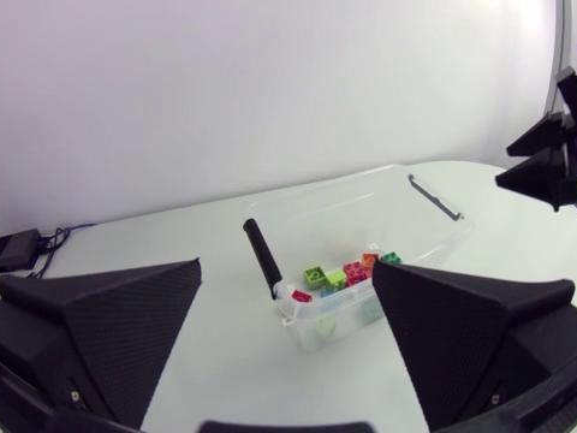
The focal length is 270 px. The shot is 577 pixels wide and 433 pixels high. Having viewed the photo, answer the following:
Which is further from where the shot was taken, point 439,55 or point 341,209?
point 439,55

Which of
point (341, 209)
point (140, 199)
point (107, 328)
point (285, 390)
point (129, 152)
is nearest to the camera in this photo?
point (107, 328)

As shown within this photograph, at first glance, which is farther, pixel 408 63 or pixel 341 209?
pixel 408 63

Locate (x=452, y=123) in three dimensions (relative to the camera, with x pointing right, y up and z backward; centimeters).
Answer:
(54.5, 29.7, -74.5)

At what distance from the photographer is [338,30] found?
498 millimetres

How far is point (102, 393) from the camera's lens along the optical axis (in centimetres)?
4.4

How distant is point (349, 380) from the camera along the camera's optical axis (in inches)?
13.19

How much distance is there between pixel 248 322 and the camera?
1.381ft

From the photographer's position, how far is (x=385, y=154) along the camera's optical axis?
0.752 meters

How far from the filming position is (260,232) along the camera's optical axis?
323 millimetres

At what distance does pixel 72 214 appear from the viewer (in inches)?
23.30

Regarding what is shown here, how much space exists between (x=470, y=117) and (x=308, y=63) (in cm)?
62.9

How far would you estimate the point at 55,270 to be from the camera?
49.6 cm

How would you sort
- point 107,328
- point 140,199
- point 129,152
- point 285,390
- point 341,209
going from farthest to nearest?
point 140,199 > point 129,152 > point 341,209 > point 285,390 > point 107,328

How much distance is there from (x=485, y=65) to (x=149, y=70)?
98.7cm

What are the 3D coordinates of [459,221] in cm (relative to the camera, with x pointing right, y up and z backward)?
(24.8, -1.2, -34.0)

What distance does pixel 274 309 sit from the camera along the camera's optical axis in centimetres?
44.0

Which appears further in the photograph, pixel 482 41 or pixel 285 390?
pixel 482 41

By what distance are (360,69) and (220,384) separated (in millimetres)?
699

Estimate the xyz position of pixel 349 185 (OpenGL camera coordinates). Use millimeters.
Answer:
(95, 47, -415)

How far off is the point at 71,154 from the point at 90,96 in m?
0.160

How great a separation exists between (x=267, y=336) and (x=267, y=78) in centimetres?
50.7

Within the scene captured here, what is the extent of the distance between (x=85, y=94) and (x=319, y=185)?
1.752ft
